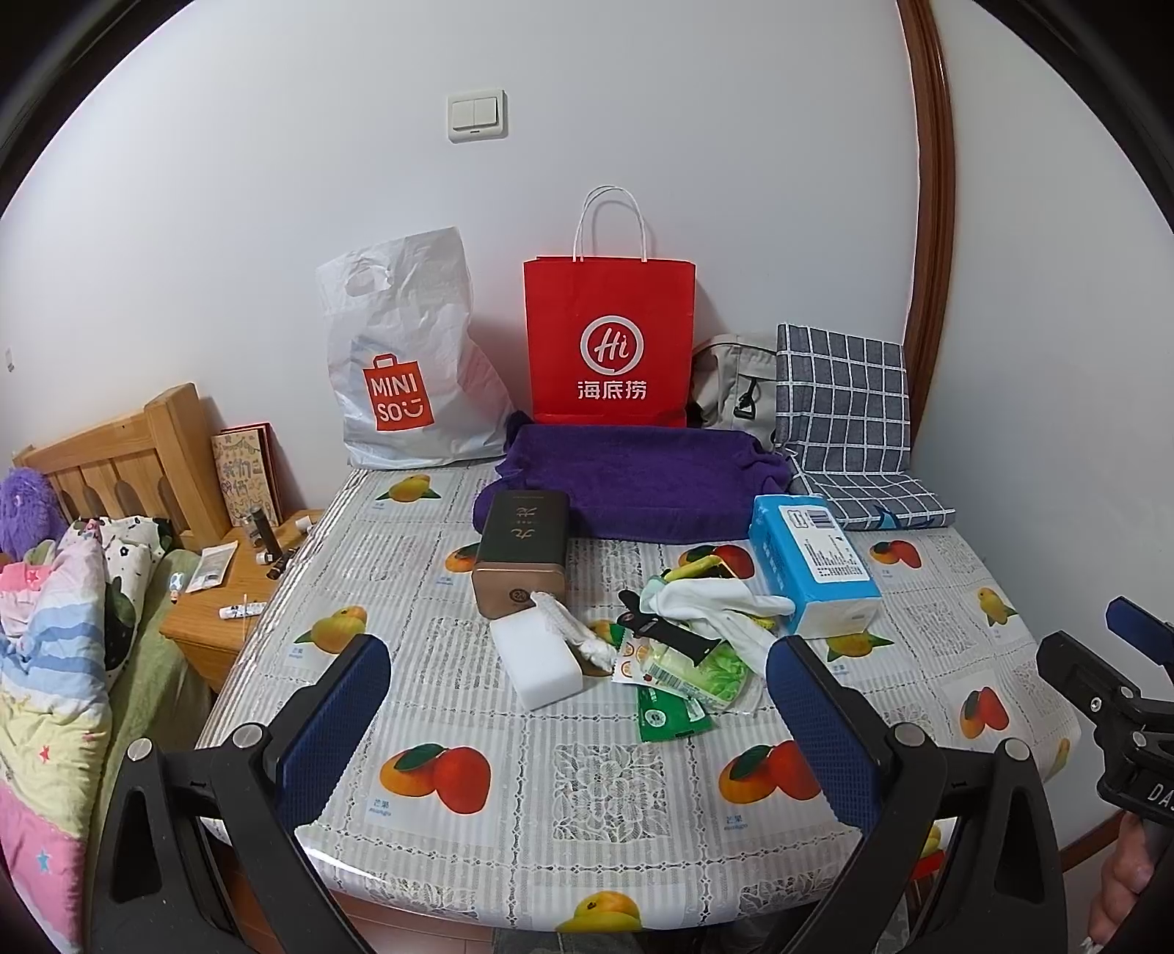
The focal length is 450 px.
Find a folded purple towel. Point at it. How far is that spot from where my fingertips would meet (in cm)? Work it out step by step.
Where the fingertips would meet: pixel (578, 628), depth ≈ 13.1 cm
Folded purple towel: pixel (632, 478), depth ≈ 58.4 cm
Forward = object depth − fingertip depth = 58.4 − 13.1 = 45.3 cm
Right of the fingertips ≈ 6.9 cm
Down from the fingertips ≈ -7.7 cm
Total distance = √(forward² + right² + down²) = √(45.3² + 6.9² + (-7.7)²) = 46.5 cm
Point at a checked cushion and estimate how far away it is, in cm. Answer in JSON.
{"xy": [844, 412], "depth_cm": 56.5}
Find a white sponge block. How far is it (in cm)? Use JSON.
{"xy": [534, 661], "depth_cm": 32.4}
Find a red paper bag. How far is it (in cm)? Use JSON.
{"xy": [610, 338], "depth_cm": 56.8}
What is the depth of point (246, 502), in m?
0.759
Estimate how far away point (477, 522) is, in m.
0.484
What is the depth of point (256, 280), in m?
0.578
